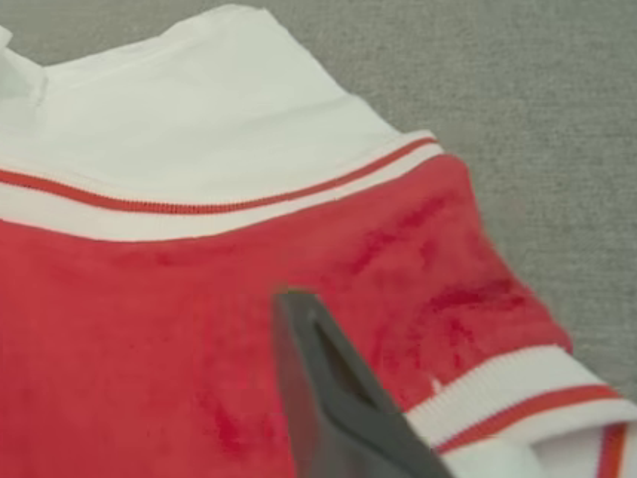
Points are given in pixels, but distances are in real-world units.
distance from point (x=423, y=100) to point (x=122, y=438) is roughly 0.14 m
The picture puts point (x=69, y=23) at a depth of 0.30 m.
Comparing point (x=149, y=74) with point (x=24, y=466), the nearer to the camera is point (x=24, y=466).
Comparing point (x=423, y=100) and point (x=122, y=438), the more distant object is point (x=423, y=100).
